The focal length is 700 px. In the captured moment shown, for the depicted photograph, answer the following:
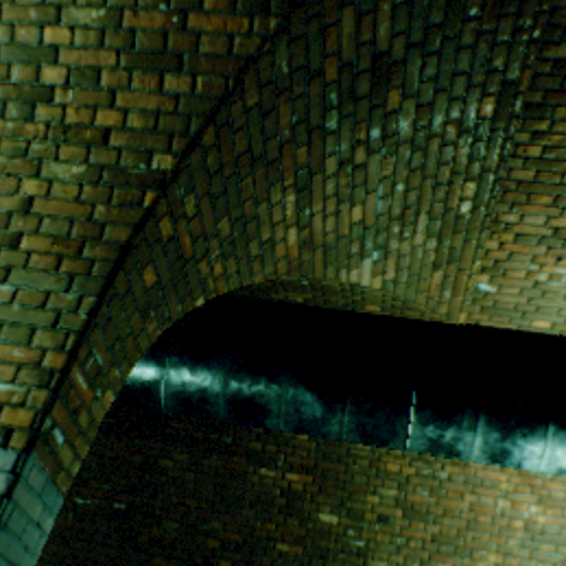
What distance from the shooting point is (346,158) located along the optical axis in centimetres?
407

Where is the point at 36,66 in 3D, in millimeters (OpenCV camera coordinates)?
(-1196, -1031, 3434)

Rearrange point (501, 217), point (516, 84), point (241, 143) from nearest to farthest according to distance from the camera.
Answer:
point (241, 143) → point (516, 84) → point (501, 217)

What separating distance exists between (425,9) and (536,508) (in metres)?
5.06

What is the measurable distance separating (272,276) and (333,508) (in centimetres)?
358

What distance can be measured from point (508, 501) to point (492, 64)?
4525mm

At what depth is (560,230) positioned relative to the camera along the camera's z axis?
186 inches

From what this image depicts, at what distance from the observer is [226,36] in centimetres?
328

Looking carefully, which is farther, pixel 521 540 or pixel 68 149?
pixel 521 540

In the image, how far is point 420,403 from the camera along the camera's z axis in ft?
17.6

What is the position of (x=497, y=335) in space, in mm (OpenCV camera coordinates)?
(1721, 445, 5676)

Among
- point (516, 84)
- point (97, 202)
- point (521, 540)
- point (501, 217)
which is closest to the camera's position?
point (97, 202)

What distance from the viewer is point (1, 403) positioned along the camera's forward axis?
9.18 ft

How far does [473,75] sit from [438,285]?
180 centimetres

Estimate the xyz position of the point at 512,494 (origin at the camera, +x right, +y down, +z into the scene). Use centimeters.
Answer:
(223, 209, 674)

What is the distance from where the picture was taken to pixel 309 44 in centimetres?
340

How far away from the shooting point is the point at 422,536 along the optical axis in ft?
22.6

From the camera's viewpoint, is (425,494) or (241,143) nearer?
(241,143)

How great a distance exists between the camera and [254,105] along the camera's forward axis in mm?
3439

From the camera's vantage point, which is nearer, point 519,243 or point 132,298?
point 132,298

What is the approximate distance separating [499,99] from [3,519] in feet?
10.8

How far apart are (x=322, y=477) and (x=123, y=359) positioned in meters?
4.20

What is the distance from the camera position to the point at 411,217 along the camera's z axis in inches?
184
